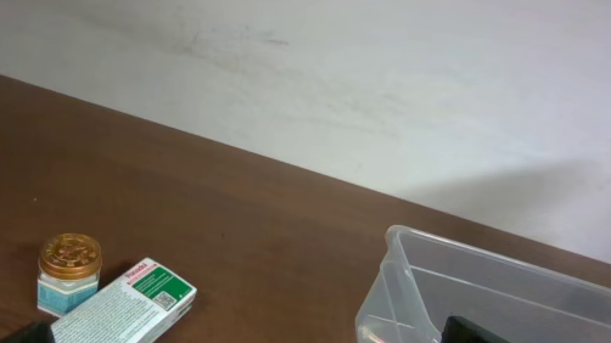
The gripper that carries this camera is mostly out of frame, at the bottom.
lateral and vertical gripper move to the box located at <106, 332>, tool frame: 9.1 cm left; 11.2 cm down
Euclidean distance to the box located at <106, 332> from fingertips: 18.5 cm
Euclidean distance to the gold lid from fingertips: 20.9 cm
